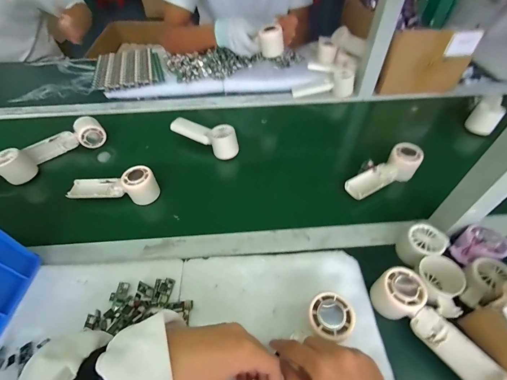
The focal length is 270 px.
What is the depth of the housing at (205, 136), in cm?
61.5
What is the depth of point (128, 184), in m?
0.490
